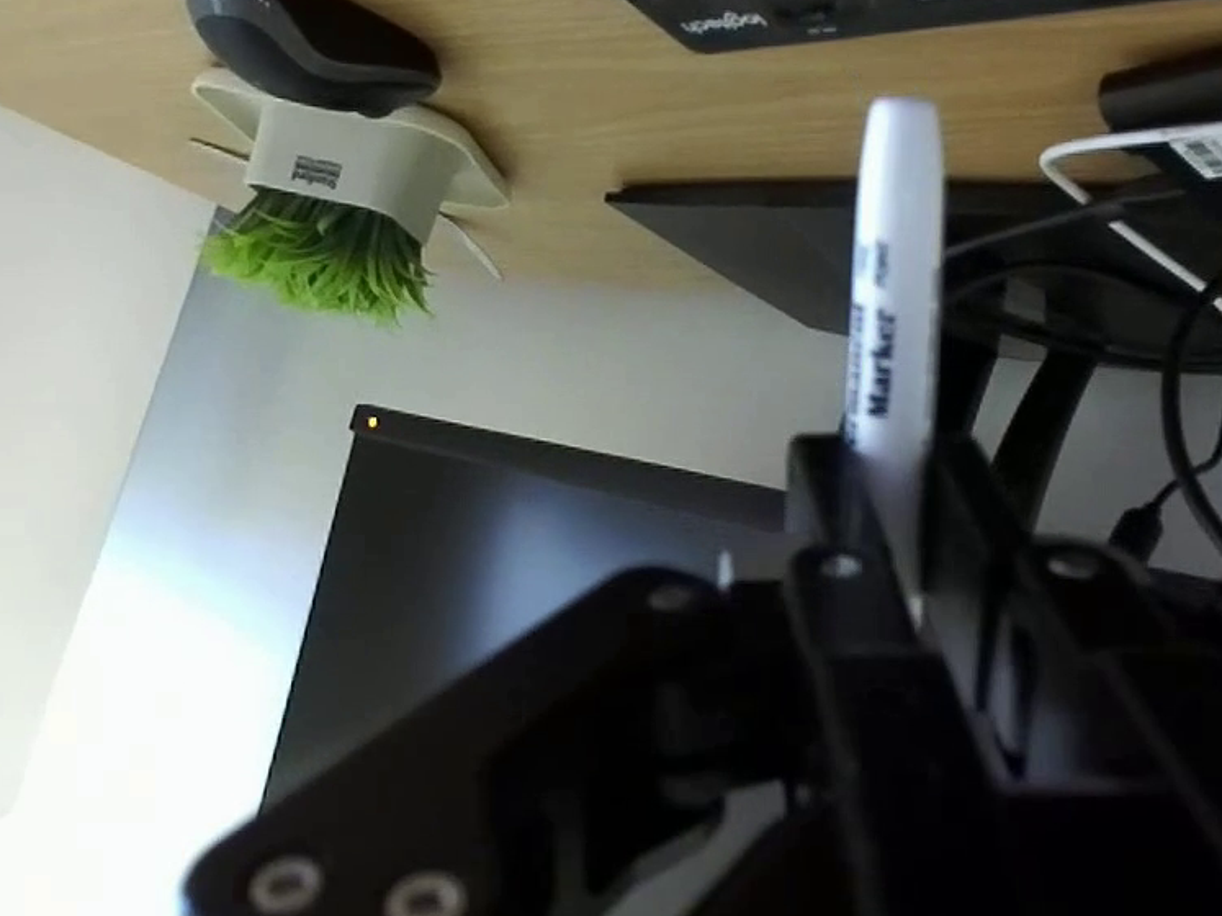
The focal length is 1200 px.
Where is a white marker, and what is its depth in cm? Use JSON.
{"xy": [894, 321], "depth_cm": 15.8}
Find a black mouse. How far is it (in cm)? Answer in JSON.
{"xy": [319, 51], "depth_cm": 44.7}
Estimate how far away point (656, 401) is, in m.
0.840
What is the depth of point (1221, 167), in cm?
36.4
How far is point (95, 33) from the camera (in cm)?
57.9
